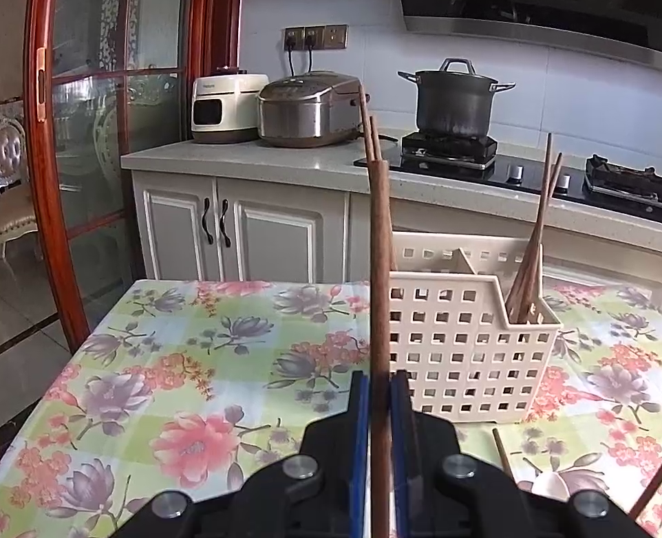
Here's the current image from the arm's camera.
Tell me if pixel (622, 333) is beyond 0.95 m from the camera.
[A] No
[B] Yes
[A] No
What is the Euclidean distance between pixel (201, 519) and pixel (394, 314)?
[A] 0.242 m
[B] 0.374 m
[A] 0.242 m
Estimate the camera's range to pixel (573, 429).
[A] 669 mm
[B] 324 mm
[B] 324 mm
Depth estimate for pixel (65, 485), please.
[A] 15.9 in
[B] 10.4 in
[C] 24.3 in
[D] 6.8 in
[B] 10.4 in
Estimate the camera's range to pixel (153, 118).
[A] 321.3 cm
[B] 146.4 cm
[B] 146.4 cm
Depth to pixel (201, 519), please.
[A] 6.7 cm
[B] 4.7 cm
[A] 6.7 cm
